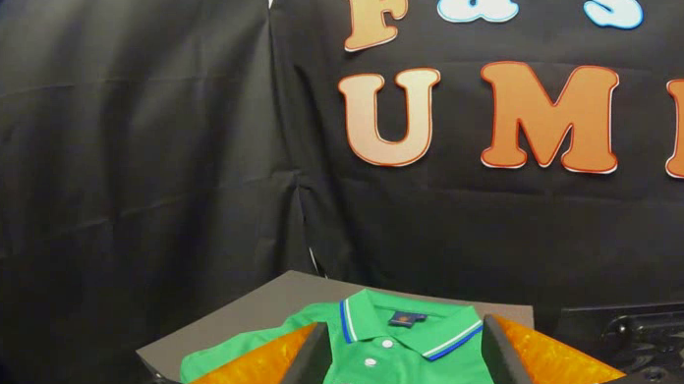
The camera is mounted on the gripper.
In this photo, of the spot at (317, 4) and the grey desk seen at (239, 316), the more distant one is the spot at (317, 4).
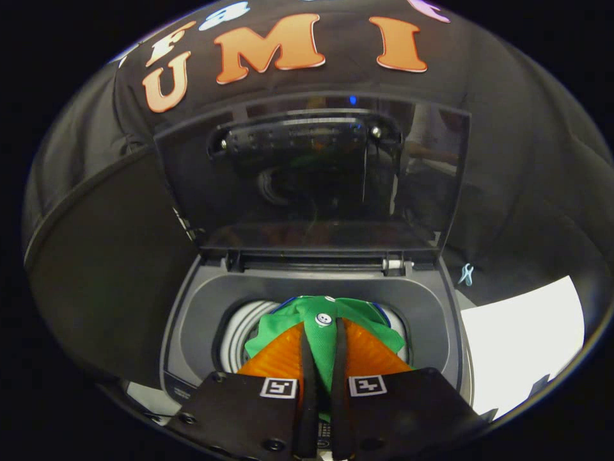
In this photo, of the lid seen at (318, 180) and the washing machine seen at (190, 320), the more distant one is the washing machine.
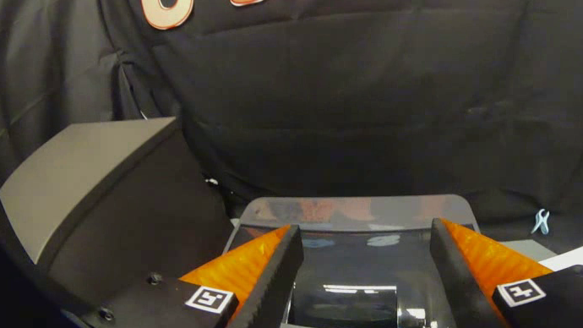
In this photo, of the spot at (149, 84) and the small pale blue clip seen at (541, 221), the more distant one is the spot at (149, 84).
